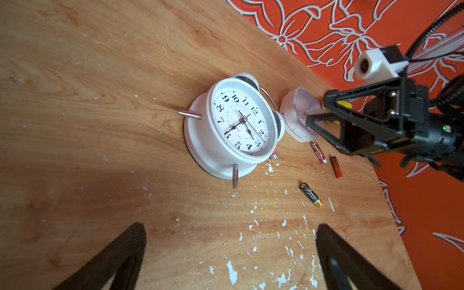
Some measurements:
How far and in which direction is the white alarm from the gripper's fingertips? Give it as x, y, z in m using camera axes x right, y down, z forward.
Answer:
(-0.002, -0.057, 0.087)
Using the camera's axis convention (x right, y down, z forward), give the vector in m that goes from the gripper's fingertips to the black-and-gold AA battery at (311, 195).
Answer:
(0.134, 0.040, 0.187)
